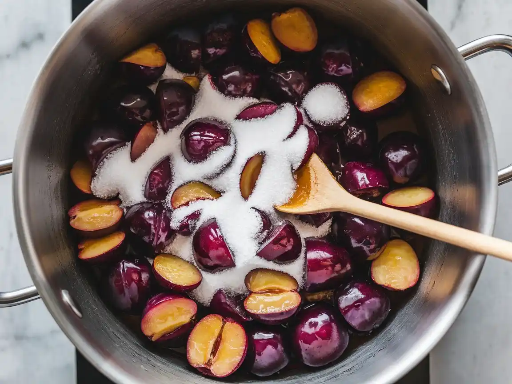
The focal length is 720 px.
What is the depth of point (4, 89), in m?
0.519
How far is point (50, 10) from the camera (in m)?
0.522
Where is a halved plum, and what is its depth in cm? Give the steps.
Pixel: (216, 346)
Edges: (202, 373), (232, 319)
Apparent size = √((232 - 202)² + (373 - 319)²) = 62 px
Physical size ≈ 3.9 cm
Depth = focal length · physical size / apparent size = 720 · 3.9 / 62 = 45.3 cm
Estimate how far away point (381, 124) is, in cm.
50.8
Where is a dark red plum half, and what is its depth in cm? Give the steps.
Pixel: (318, 335)
Edges: (316, 366), (322, 302)
Apparent size = √((322 - 316)² + (366 - 302)²) = 64 px
Physical size ≈ 4.0 cm
Depth = focal length · physical size / apparent size = 720 · 4.0 / 64 = 45.0 cm
